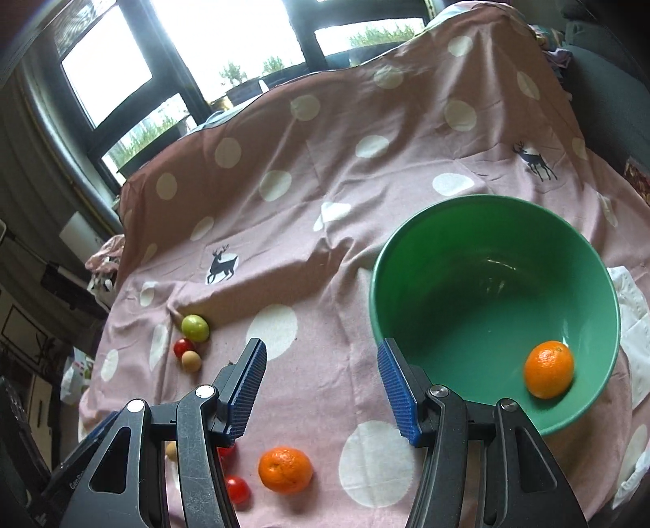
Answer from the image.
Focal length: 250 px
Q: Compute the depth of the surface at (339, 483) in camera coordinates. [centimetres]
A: 14.6
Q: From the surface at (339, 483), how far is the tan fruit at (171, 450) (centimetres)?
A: 18.3
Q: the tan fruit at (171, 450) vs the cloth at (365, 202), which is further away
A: cloth
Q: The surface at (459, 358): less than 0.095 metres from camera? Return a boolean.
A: False
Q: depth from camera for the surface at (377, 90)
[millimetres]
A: 410
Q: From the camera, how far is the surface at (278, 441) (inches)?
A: 7.5
